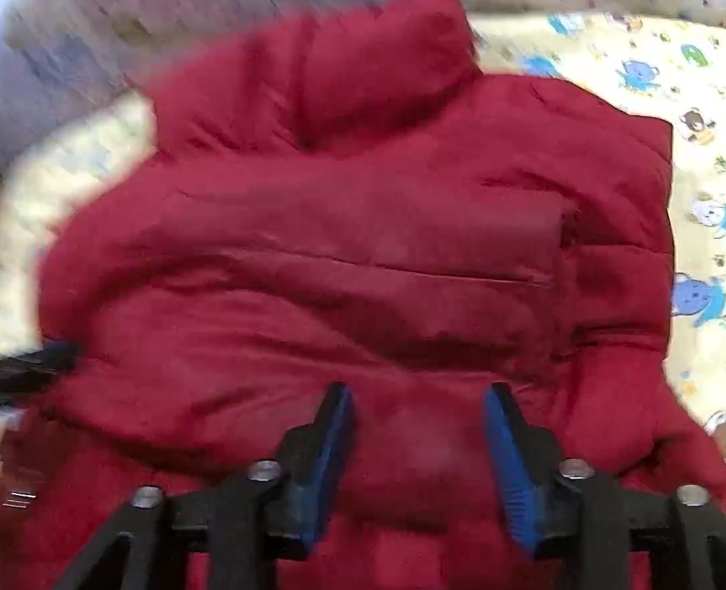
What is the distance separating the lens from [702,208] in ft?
0.546

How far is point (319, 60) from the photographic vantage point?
224 mm

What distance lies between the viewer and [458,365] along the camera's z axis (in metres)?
0.126

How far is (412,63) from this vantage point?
0.213 metres

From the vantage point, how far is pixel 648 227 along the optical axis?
5.06 inches

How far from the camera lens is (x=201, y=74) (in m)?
0.261

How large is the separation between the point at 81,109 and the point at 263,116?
0.361 m

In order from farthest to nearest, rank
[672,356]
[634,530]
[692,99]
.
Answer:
[692,99] > [672,356] > [634,530]

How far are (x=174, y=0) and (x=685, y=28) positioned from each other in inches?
17.86

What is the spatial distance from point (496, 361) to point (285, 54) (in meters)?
0.231

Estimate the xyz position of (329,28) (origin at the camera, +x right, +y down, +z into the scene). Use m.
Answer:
(-0.026, -0.169, 0.222)

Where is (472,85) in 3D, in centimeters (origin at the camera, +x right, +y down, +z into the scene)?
(6.5, -13.0, 22.3)

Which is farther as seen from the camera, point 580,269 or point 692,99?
point 692,99

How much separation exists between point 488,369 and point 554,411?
0.086 feet

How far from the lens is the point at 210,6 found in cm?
29.5

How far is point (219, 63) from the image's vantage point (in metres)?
0.255

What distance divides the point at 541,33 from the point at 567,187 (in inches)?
7.68

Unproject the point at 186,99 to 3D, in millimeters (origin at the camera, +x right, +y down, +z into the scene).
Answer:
(-138, -146, 266)

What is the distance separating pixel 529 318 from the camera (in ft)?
0.386

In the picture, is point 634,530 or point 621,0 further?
point 621,0

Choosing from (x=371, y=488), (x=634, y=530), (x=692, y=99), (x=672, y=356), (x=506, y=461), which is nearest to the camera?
(x=634, y=530)

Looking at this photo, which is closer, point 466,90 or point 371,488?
point 371,488
